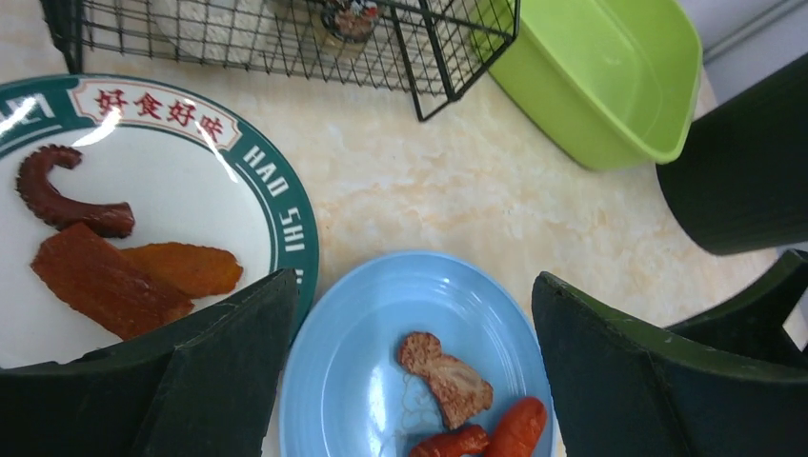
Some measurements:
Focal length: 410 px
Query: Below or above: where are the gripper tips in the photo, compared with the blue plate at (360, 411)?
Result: above
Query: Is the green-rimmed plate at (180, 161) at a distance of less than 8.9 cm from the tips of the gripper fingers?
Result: nope
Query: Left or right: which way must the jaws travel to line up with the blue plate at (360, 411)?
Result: left
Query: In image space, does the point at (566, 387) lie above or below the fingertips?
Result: below
